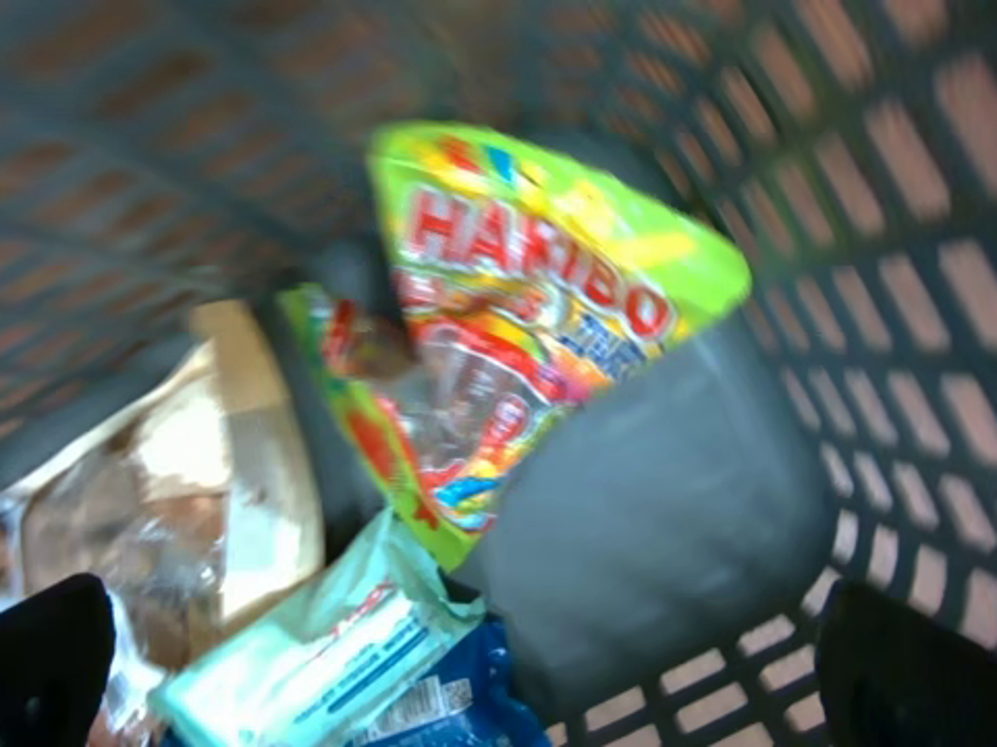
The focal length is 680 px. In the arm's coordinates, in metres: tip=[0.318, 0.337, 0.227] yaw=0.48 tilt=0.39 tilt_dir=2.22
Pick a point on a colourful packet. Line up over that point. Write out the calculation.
Colourful packet: at (457, 712)
Where the gripper would land: (485, 438)
Offset right in the image ≈ -0.011 m
Offset up in the image ≈ -0.121 m
Image right, in the arm's axes = (cos(yaw), sin(yaw)) = (cos(0.48), sin(0.48)) = (0.887, 0.462)
Image up, in the arm's axes = (-sin(yaw), cos(yaw)) = (-0.462, 0.887)
Move = offset right * image right + offset up * image up = -0.011 * (0.887, 0.462) + (-0.121) * (-0.462, 0.887) = (0.046, -0.112) m
Target = tip + move = (0.318, 0.337) + (0.046, -0.112) = (0.364, 0.225) m
Length of the move = sqrt(0.046^2 + (-0.112)^2) = 0.121 m
Already lined up (within 0.02 m)? 0.121 >= 0.02, so no
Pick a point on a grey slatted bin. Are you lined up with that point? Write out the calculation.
Grey slatted bin: at (77, 164)
Where the gripper would land: (485, 438)
Offset right in the image ≈ -0.096 m
Offset up in the image ≈ 0.079 m
Image right, in the arm's axes = (cos(yaw), sin(yaw)) = (cos(0.48), sin(0.48)) = (0.887, 0.462)
Image up, in the arm's axes = (-sin(yaw), cos(yaw)) = (-0.462, 0.887)
Move = offset right * image right + offset up * image up = -0.096 * (0.887, 0.462) + 0.079 * (-0.462, 0.887) = (-0.122, 0.026) m
Target = tip + move = (0.318, 0.337) + (-0.122, 0.026) = (0.196, 0.363) m
Length of the move = sqrt((-0.122)^2 + 0.026^2) = 0.125 m
Lined up (within 0.02 m)? 0.125 >= 0.02, so no
